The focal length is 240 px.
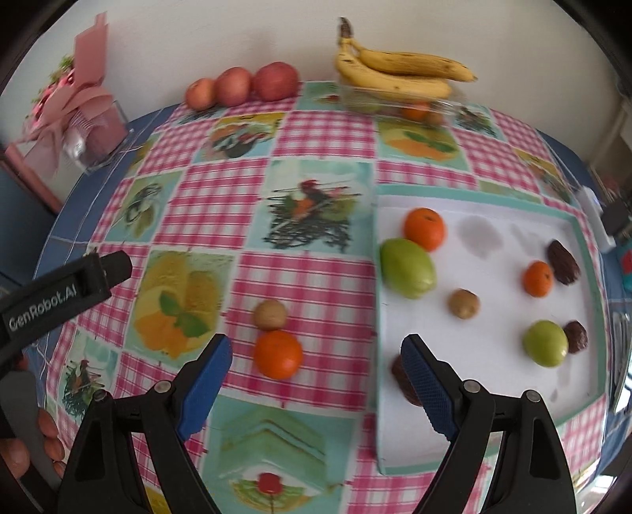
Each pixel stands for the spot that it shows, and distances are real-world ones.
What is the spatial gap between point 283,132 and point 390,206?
0.18m

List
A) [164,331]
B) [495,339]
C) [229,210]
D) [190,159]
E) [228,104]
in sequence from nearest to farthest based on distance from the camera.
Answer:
[495,339] → [164,331] → [229,210] → [190,159] → [228,104]

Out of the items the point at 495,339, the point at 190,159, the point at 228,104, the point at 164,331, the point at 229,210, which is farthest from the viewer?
the point at 228,104

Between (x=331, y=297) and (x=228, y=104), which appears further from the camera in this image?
(x=228, y=104)

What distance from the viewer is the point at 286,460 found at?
0.14 metres

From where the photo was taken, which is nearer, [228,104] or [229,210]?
[229,210]

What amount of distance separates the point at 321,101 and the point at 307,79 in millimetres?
103

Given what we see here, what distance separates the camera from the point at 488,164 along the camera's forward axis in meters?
0.23

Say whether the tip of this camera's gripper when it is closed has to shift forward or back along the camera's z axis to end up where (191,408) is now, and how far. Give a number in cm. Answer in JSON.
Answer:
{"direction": "back", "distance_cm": 6.4}

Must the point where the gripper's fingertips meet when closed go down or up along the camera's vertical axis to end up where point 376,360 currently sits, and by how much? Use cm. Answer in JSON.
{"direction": "down", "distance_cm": 3.1}

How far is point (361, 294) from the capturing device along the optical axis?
0.19m

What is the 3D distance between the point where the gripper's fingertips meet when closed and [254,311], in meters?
0.07

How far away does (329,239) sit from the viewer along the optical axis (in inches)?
8.46

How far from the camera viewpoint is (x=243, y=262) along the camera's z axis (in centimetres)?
21.4

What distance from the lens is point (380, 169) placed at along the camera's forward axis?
0.784 feet

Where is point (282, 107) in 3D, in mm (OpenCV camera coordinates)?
(-52, -261, 320)

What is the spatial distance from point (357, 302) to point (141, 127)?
23.55 inches

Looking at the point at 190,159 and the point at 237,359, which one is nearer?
the point at 237,359

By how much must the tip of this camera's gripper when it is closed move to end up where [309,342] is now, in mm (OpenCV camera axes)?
(-5, 18, 52)

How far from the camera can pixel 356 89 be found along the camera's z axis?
23.6cm

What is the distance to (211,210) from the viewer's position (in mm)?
243

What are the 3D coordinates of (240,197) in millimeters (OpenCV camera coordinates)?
(-81, -81, 246)

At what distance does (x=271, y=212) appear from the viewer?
0.764 ft

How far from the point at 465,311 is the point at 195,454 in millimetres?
250

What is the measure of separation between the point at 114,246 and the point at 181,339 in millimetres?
184

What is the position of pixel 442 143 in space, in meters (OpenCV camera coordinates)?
(0.167, -0.167, 0.252)

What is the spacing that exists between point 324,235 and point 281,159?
0.374ft
